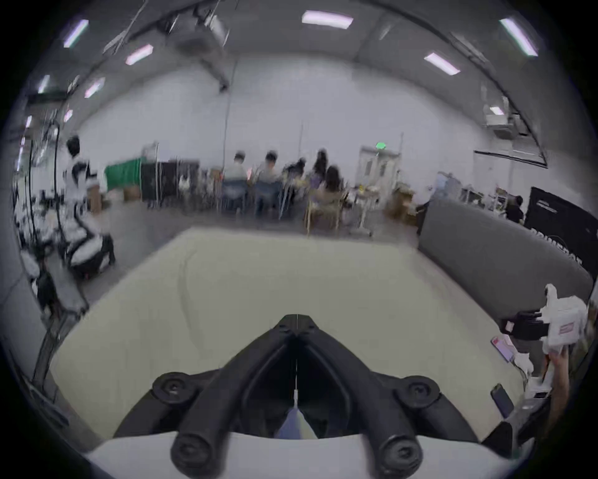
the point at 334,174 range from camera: 2.69m
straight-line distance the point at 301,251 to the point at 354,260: 0.35m
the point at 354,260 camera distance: 1.10m
